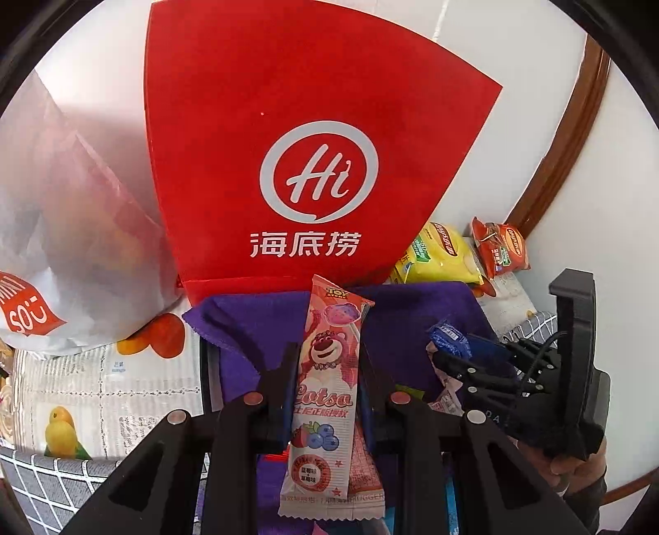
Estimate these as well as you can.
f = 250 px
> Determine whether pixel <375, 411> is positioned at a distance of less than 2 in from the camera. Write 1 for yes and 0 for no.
0
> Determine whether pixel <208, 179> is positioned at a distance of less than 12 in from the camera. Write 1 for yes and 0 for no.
1
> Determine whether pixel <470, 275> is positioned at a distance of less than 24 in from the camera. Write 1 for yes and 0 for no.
1
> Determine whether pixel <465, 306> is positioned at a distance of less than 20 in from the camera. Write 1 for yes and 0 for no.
1
